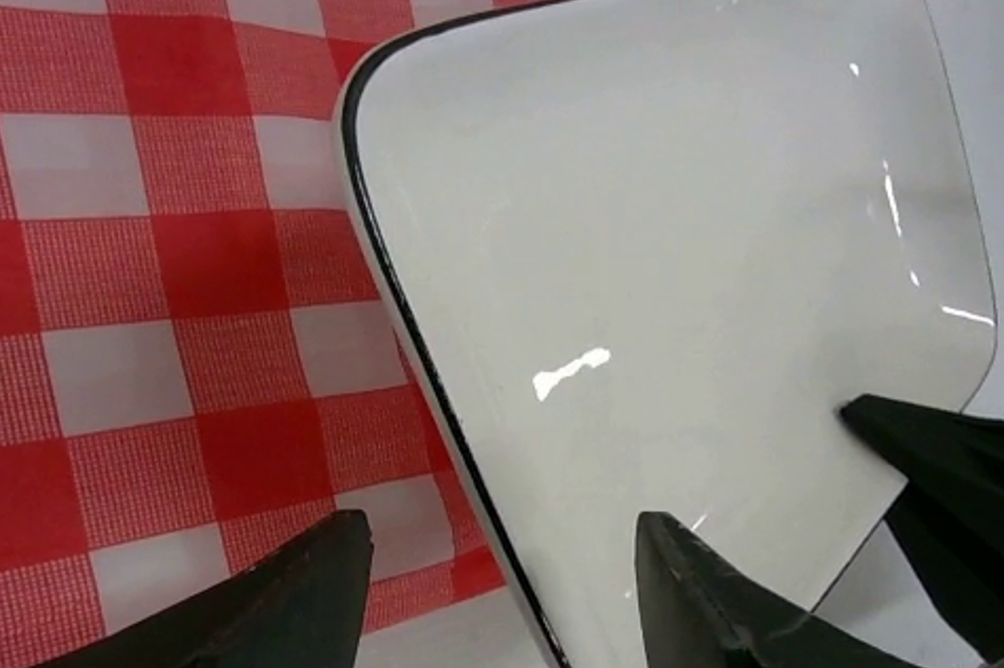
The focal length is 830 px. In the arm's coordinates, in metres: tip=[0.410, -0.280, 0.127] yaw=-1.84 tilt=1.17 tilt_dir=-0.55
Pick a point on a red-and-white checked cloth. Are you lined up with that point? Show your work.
Red-and-white checked cloth: pixel (134, 368)
Going straight down, the gripper lands at: (494, 531)
Gap right in the picture ≈ -0.054 m
Gap up in the picture ≈ 0.047 m
Picture right, in the arm's axes = (cos(yaw), sin(yaw)) = (cos(-1.84), sin(-1.84)) = (-0.266, -0.964)
Picture up, in the arm's axes = (-sin(yaw), cos(yaw)) = (0.964, -0.266)
Move = gap right × picture right + gap up × picture up = -0.054 × (-0.266, -0.964) + 0.047 × (0.964, -0.266) = (0.060, 0.040) m
Target = tip + move = (0.410, -0.280) + (0.060, 0.040) = (0.470, -0.240) m
Distance to move = √(0.060² + 0.040²) = 0.072 m
Lined up (within 0.02 m)? 0.072 ≥ 0.02, so no
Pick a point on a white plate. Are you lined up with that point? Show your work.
White plate: pixel (664, 210)
Going straight down, the gripper lands at: (494, 531)
Gap right in the picture ≈ 0.050 m
Gap up in the picture ≈ 0.080 m
Picture right, in the arm's axes = (cos(yaw), sin(yaw)) = (cos(-1.84), sin(-1.84)) = (-0.266, -0.964)
Picture up, in the arm's axes = (-sin(yaw), cos(yaw)) = (0.964, -0.266)
Move = gap right × picture right + gap up × picture up = 0.050 × (-0.266, -0.964) + 0.080 × (0.964, -0.266) = (0.064, -0.069) m
Target = tip + move = (0.410, -0.280) + (0.064, -0.069) = (0.474, -0.349) m
Distance to move = √(0.064² + (-0.069)²) = 0.094 m
Lined up (within 0.02 m)? 0.094 ≥ 0.02, so no
